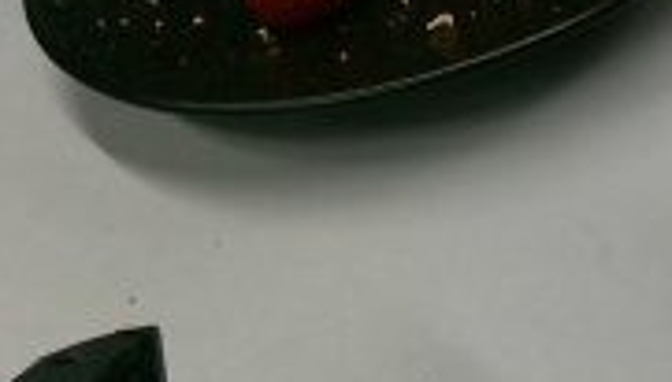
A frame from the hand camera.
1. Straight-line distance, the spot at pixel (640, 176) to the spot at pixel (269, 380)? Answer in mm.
83 mm
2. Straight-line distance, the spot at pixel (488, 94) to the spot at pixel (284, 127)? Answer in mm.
51 mm
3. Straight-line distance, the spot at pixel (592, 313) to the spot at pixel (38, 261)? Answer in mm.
128 mm
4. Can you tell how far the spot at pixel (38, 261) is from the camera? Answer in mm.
200 mm
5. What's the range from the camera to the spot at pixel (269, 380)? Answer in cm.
15.4 cm
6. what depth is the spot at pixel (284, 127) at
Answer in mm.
205 mm
